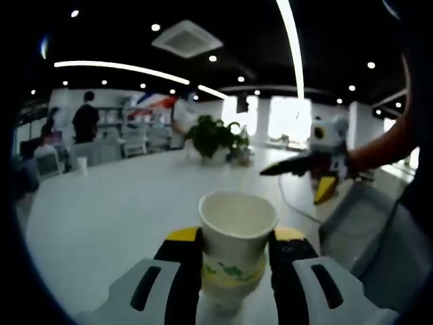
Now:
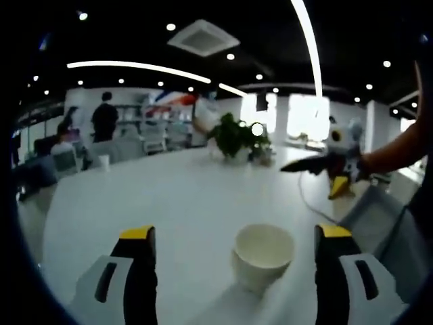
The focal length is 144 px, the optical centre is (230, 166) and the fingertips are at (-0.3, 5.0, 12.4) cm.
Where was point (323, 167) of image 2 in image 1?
[305, 169]
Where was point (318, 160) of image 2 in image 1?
[300, 160]
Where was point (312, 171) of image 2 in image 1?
[295, 173]
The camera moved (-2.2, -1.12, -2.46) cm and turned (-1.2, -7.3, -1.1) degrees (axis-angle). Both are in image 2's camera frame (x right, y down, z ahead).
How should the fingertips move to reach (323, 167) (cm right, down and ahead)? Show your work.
In image 1: (305, 169)
Lens distortion: too large to triangulate
Depth by eye: about 27.8 cm
Right of the camera: about 20.9 cm
Down from the camera: about 0.3 cm
From the fingertips = (right, down, depth) - fingertips = (20.9, 0.3, 27.8) - (-0.3, 5.0, 12.4) = (21.2, -4.7, 15.4) cm
Would the fingertips close on that exact spot? no
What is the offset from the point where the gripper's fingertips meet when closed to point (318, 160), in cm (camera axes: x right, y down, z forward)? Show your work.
In image 1: (300, 160)
Lens distortion: too large to triangulate
Depth by eye: about 28.1 cm
Right of the camera: about 19.7 cm
Down from the camera: about -1.4 cm
From the fingertips = (right, down, depth) - fingertips = (19.7, -1.4, 28.1) - (-0.3, 5.0, 12.4) = (20.0, -6.4, 15.7) cm
Would the fingertips close on that exact spot? no
